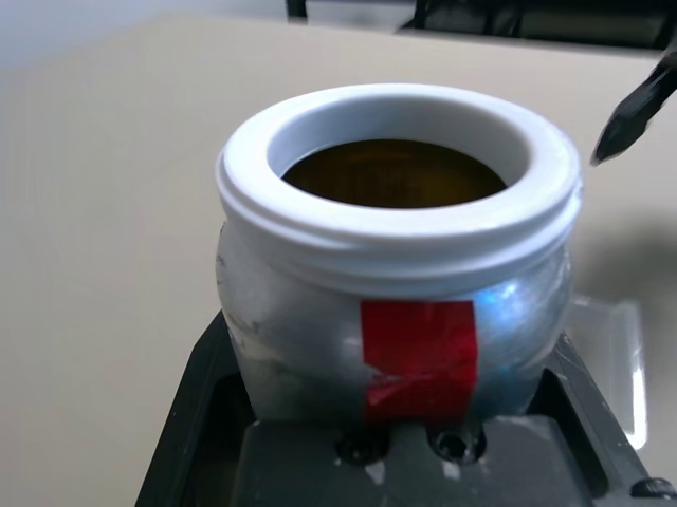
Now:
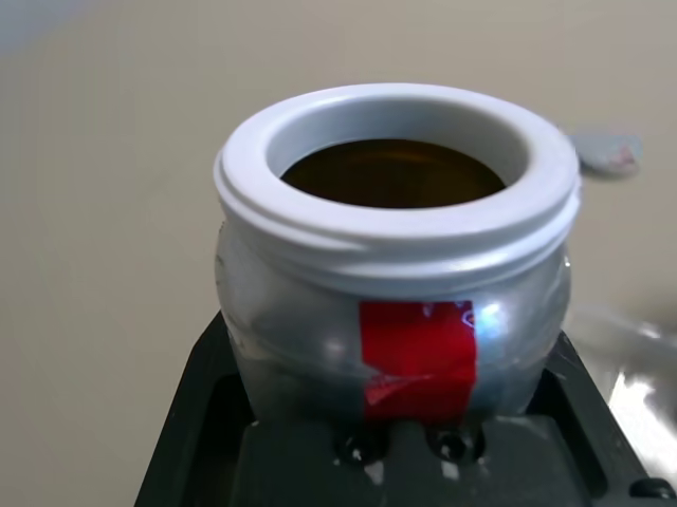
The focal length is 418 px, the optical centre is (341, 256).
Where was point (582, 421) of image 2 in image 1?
on the gripper
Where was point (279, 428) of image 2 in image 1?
on the gripper
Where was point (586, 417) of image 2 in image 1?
on the gripper
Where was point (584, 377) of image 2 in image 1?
on the gripper
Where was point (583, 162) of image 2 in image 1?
hidden
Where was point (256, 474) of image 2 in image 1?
on the gripper
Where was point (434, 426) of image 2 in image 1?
on the gripper
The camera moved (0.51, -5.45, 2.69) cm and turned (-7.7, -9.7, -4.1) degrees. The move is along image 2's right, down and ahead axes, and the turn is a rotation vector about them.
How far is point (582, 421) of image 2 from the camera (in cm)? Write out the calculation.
Same point in image 1: it moves with the camera, so can't triangulate
Estimated depth ~ 7.1 cm
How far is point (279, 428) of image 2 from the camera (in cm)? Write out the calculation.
Same point in image 1: it moves with the camera, so can't triangulate
Estimated depth ~ 6.3 cm
